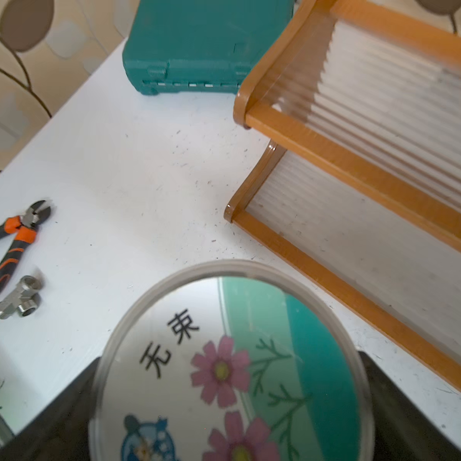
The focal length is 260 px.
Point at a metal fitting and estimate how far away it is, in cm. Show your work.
Position in the image: (19, 297)
Endpoints: (11, 292), (32, 312)
Size in pixels = √((32 − 11)² + (312 − 292)²) = 29 px
Physical size ≈ 3.6 cm
Depth = focal length × physical size / size in pixels = 260 × 3.6 / 29 = 32.3 cm
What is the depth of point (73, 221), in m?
0.374
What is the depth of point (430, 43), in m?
0.204
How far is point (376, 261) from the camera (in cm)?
31.1
